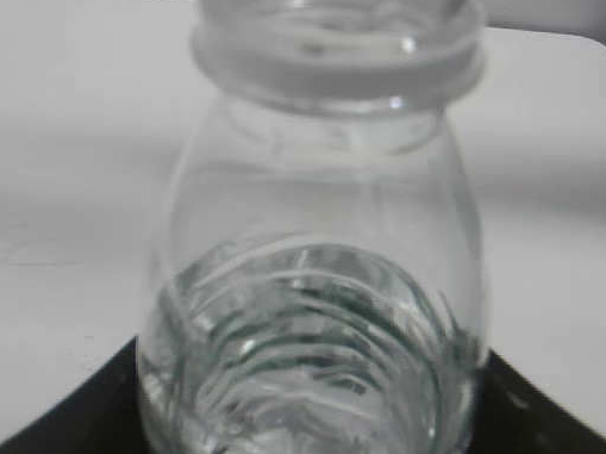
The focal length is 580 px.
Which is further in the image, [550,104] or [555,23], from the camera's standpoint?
[555,23]

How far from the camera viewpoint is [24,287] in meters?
0.232

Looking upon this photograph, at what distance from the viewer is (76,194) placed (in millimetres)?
283

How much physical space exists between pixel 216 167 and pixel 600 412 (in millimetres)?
205

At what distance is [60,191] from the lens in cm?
28.5

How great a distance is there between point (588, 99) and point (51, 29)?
39.0 centimetres

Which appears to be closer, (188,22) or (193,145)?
(193,145)

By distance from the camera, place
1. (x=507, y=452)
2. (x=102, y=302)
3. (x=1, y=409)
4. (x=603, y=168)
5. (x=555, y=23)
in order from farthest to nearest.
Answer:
(x=555, y=23) > (x=603, y=168) > (x=102, y=302) > (x=1, y=409) > (x=507, y=452)

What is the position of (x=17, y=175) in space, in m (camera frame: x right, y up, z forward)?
(-0.144, 0.026, 0.295)

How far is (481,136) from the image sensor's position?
1.117 feet

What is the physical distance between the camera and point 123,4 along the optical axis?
502 mm

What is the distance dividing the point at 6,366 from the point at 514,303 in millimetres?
189

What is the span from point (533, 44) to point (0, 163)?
0.382 m

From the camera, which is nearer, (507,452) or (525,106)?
(507,452)

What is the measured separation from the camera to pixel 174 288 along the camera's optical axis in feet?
0.761

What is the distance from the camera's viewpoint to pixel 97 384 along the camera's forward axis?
9.5 cm

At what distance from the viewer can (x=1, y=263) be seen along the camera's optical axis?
243mm

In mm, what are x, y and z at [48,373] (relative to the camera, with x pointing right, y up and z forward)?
(-87, -50, 200)

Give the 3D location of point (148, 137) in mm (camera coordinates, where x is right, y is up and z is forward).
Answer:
(-87, 50, 328)

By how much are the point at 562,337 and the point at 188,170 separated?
0.625 ft

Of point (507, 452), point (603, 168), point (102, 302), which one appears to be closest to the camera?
point (507, 452)

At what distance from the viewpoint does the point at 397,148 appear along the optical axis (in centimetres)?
33.0

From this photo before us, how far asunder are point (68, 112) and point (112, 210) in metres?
0.108
